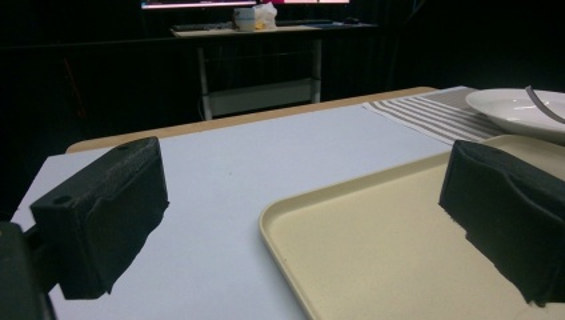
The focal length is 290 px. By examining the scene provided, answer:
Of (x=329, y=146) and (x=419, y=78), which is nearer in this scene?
(x=329, y=146)

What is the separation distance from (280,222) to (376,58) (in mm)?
1905

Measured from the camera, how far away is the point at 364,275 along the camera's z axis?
0.675ft

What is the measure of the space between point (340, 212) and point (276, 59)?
1.663 meters

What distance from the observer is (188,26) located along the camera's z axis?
144.0 cm

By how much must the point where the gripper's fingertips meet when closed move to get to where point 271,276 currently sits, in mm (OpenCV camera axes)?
(-18, 82, 98)

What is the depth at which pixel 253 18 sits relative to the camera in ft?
4.251

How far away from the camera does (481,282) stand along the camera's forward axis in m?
0.196

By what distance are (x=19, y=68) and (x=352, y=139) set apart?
5.210ft

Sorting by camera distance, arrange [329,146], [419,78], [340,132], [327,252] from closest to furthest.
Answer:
1. [327,252]
2. [329,146]
3. [340,132]
4. [419,78]

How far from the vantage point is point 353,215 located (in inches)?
10.42

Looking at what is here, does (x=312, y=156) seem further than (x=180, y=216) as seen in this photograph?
Yes

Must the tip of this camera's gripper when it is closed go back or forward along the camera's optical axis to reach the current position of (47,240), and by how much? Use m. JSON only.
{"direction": "back", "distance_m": 0.053}

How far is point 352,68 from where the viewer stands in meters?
1.939

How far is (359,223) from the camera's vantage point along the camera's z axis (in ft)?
0.836

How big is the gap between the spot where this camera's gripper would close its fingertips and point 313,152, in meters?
0.277

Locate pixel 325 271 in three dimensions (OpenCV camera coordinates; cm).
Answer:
(3.1, 8.1, 21.0)

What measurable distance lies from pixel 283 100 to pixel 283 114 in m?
1.239

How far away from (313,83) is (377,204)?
5.179ft

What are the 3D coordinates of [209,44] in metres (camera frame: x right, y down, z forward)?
(-0.274, -0.435, 1.084)

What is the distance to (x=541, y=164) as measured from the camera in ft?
1.109

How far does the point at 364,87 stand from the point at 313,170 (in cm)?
183.3

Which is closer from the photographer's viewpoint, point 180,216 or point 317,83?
point 180,216

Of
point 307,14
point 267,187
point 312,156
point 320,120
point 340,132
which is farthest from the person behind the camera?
point 307,14

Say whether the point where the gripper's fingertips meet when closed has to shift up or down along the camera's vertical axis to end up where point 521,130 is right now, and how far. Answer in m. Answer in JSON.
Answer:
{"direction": "up", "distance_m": 0.042}

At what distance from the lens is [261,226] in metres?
0.239

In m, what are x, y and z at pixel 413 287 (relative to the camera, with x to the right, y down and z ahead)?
(0.089, 0.086, 0.195)
